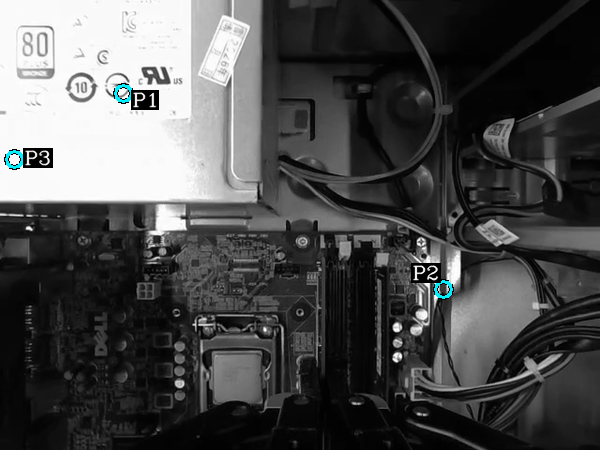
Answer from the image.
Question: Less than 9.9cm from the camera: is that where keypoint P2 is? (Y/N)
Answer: N

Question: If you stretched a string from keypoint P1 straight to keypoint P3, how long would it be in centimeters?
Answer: 2.9

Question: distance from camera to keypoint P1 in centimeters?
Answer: 8.4

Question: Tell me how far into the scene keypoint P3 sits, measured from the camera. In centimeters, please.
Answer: 8.4

